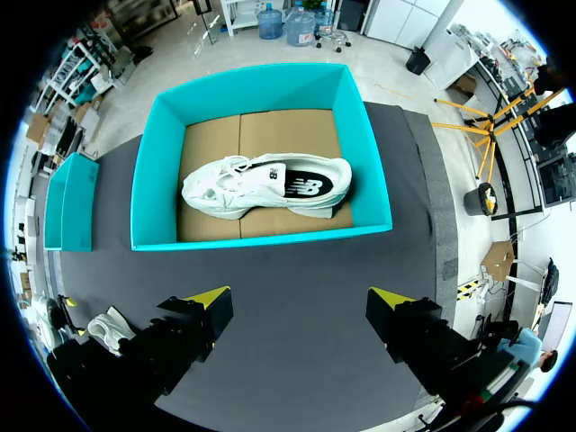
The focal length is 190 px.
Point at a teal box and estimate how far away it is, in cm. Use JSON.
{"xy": [291, 85], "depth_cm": 29.6}
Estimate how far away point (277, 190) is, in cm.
25.3
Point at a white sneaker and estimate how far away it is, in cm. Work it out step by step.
Location: (307, 184)
Edge pixels: (266, 154), (266, 206)
Span in the image = 206 − 154 = 52 px
True span ≈ 7.6 cm
Distance from the camera = focal length × true span / span in the image = 190 × 7.6 / 52 = 27.8 cm
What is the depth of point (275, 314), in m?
0.330
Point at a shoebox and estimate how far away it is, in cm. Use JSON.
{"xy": [299, 107], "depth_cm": 36.8}
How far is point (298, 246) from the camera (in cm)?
34.6
